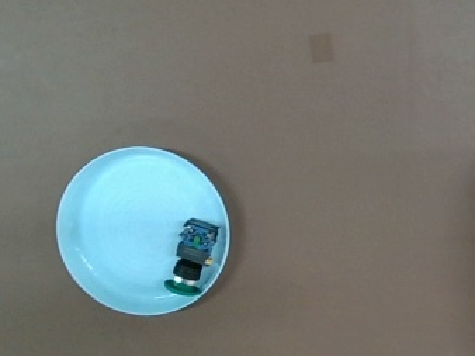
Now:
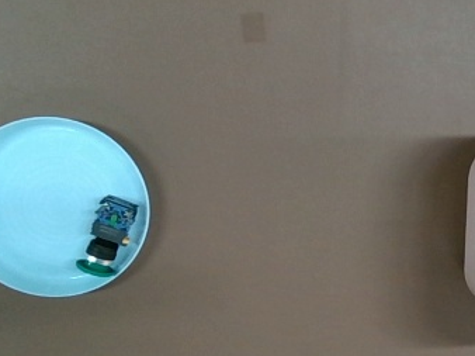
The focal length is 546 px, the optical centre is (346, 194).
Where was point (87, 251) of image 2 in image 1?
[174, 271]
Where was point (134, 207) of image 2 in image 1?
[215, 229]
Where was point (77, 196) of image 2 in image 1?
[164, 220]
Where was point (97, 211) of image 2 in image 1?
[181, 234]
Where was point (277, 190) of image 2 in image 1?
[351, 207]
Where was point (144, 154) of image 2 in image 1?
[222, 177]
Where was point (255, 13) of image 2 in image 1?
[322, 34]
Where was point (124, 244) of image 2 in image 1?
[207, 264]
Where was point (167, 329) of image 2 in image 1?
[251, 346]
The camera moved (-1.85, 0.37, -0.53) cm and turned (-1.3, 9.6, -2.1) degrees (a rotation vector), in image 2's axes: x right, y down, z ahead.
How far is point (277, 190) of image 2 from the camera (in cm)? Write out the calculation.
In image 1: (351, 207)
Lens distortion: small
Without the rotation = (351, 207) rotated by (1.3, -9.6, 2.1) degrees = (259, 193)
Disparity in x = 259 - 277 = -18 px
Pixels from centre = 259 - 346 = -87 px
Depth = (focal length · move right - pixels from centre · move ahead) / disparity = (546 · (-1.85) - (-87) · (-0.53)) / (-18) = (-1010.1 - 46.11) / (-18) = -1056.21 / (-18) = 58.7 cm
